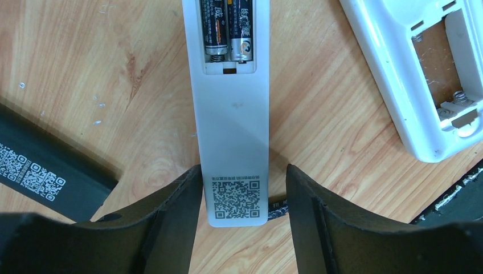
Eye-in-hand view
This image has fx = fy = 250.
end effector tip to the QR label at (x=235, y=193) distance: 1.9 cm
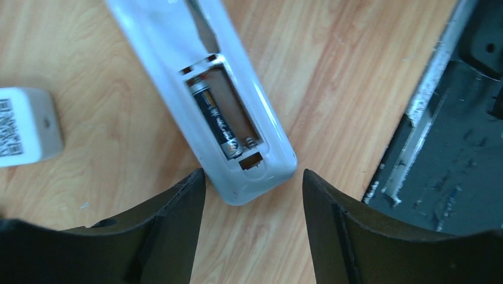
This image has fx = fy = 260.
end effector tip to the QR label at (x=11, y=147) distance: 11.6 cm
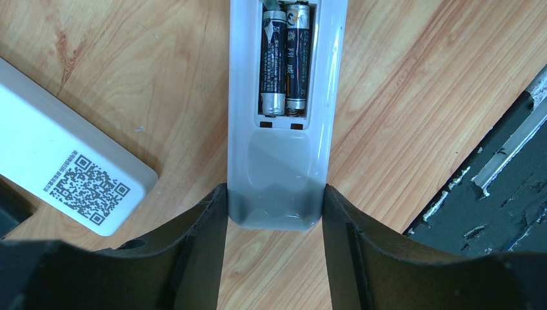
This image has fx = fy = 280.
end effector tip to the printed QR label at (x=82, y=185) distance: 9.0 cm
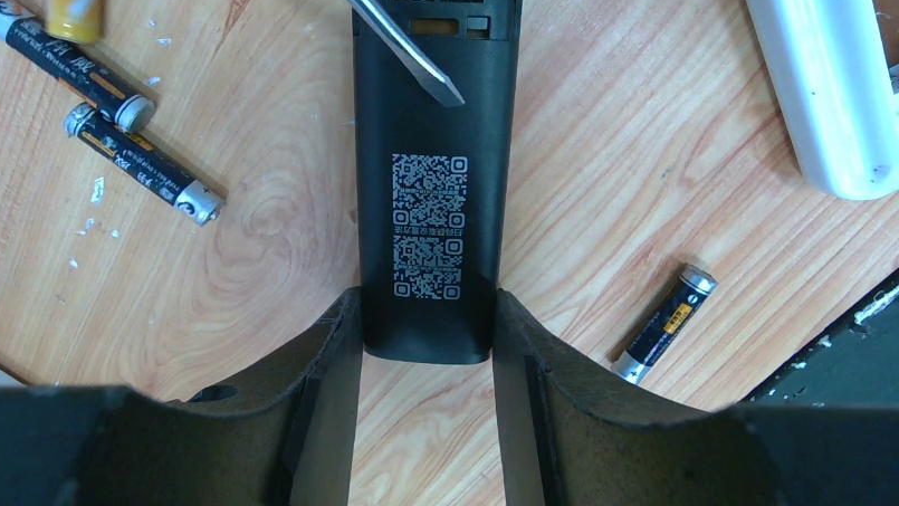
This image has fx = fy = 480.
end effector tip to the orange battery at (x=75, y=2) distance: 12.0 cm
